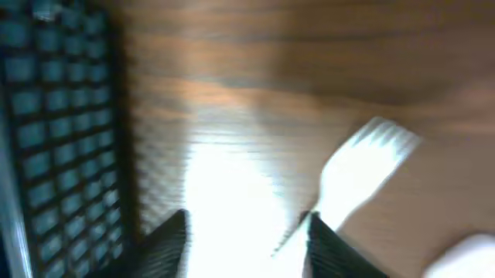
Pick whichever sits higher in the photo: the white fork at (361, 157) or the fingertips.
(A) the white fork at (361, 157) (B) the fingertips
A
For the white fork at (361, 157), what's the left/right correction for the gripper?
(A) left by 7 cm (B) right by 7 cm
B
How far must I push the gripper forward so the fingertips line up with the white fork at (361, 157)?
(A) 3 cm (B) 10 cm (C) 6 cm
C
